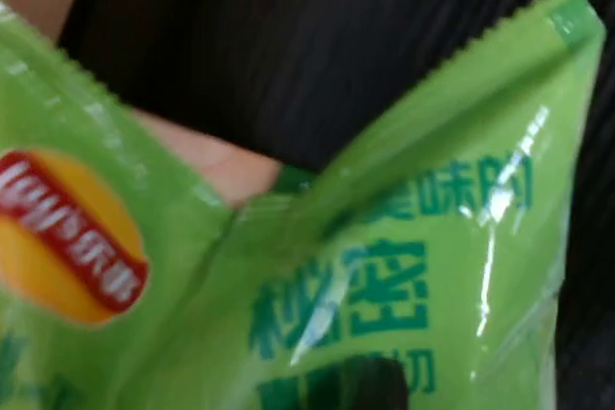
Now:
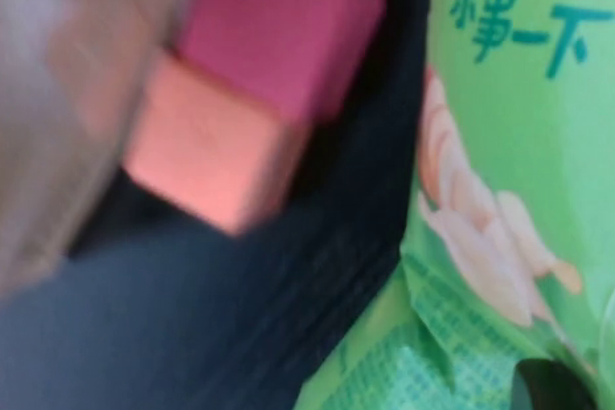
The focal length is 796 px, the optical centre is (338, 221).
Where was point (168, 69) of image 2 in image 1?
out of view
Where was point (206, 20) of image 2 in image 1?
out of view
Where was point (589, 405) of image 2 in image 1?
on the gripper
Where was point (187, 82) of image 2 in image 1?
out of view
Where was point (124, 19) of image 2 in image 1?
out of view
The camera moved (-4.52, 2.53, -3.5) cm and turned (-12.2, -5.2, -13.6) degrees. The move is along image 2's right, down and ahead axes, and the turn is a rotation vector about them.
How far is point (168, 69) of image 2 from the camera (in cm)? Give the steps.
Same point in image 1: out of view, so can't triangulate
Depth ≈ 21.5 cm
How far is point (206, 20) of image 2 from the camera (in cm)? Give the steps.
Same point in image 1: out of view, so can't triangulate
Depth ≈ 20.7 cm
